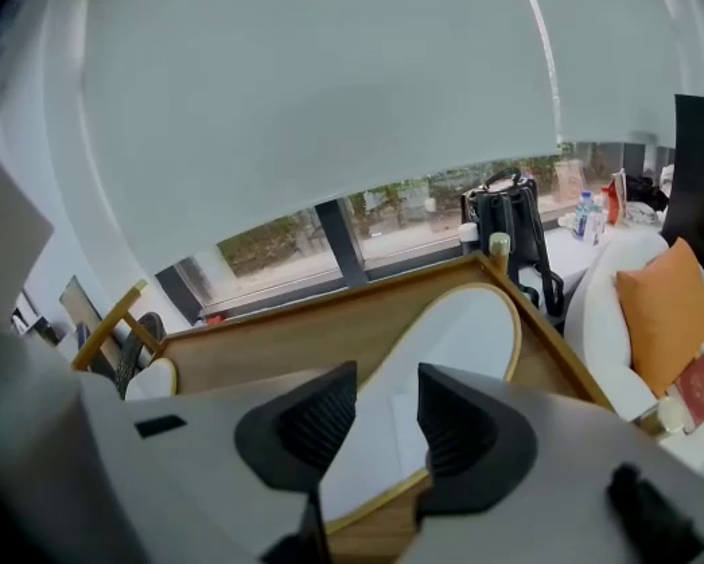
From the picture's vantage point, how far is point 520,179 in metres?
0.446

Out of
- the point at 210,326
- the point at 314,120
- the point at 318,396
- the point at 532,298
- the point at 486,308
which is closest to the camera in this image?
the point at 318,396

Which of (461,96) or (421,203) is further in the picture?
(421,203)

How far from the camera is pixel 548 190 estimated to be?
0.731m

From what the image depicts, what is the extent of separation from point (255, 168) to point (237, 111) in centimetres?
17.6

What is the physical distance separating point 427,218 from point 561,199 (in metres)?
0.826

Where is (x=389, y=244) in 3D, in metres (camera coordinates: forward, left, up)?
(0.896, -0.169, 0.171)

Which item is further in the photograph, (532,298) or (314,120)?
(532,298)

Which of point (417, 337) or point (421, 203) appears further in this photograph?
point (421, 203)

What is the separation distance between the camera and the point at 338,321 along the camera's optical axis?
10.56 inches

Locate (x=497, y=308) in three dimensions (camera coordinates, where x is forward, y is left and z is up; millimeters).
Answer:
(166, -140, -29)

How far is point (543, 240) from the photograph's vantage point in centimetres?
43.8

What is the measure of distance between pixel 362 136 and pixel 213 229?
0.568 meters

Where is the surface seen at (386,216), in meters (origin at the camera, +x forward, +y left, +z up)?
(0.892, -0.157, 0.304)

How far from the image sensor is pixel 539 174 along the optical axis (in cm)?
70.6

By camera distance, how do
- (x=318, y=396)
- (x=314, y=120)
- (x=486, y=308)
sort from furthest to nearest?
(x=314, y=120) > (x=486, y=308) > (x=318, y=396)

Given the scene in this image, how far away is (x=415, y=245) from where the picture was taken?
832 millimetres

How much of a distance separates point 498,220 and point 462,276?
405 millimetres

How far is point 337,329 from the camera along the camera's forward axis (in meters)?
0.259

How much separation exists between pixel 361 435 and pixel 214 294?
1315mm

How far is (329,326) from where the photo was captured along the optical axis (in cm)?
26.7

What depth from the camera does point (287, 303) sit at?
92.3 cm

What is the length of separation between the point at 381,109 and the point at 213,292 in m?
1.273
